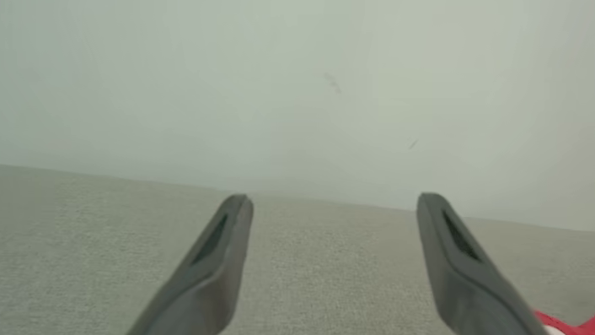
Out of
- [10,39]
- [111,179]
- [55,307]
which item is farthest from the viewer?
[10,39]

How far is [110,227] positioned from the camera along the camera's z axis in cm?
33.1

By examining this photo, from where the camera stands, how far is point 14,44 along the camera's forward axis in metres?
0.586

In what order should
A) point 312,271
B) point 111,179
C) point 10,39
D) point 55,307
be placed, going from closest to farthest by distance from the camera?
point 55,307 < point 312,271 < point 111,179 < point 10,39

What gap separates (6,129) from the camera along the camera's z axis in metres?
0.630

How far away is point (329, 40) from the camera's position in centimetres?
61.9

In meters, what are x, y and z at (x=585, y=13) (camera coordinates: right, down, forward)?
(0.473, -0.253, 0.636)

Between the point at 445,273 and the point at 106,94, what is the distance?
2.093 ft

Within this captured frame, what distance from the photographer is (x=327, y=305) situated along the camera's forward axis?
282 mm

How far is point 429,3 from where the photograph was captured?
61.1 cm

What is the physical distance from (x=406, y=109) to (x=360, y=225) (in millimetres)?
333

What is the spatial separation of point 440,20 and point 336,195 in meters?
0.329

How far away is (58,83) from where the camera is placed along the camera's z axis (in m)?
0.610

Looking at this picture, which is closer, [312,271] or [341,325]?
[341,325]

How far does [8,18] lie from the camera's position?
573 mm

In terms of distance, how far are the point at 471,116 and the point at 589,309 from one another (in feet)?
1.378

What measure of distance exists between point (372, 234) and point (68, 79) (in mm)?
497

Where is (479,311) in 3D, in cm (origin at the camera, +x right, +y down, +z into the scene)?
(3.2, 2.5, 6.9)

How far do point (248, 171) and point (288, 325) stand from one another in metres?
0.445

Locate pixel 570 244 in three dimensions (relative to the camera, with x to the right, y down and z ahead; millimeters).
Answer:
(315, 88, 446)

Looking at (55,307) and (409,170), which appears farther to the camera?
(409,170)

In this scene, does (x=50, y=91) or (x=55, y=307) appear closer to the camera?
(x=55, y=307)

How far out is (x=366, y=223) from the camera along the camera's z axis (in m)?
0.410
